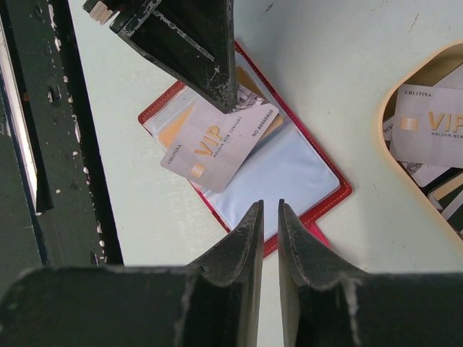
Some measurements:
Q: Find the distance between the card located at column 456, row 128 and the camera.
A: The camera depth at the card located at column 456, row 128 is 21.6 cm.
Q: Is the card located at column 456, row 128 further left than the gripper is? Yes or no?
A: No.
